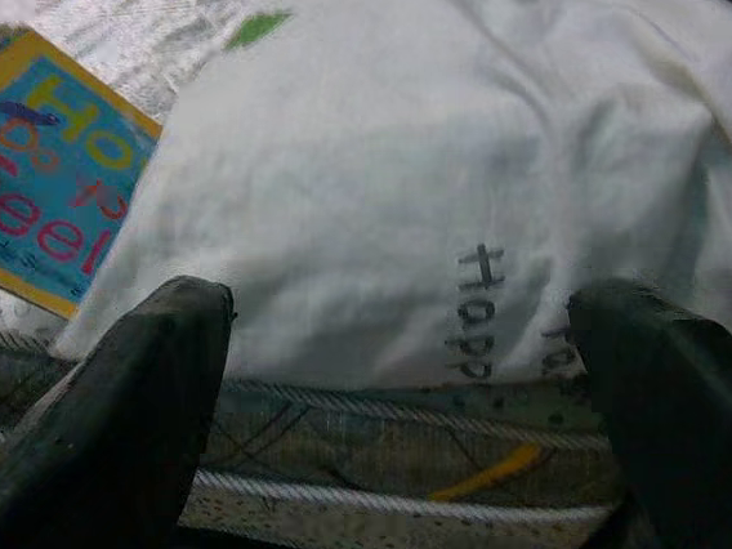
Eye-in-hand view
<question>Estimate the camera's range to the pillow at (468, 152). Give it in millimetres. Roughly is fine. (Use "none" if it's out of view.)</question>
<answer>Roughly 202 millimetres.</answer>
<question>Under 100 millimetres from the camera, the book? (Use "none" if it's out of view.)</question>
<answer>No.</answer>
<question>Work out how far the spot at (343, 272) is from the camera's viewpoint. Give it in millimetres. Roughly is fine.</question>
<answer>About 221 millimetres from the camera.</answer>
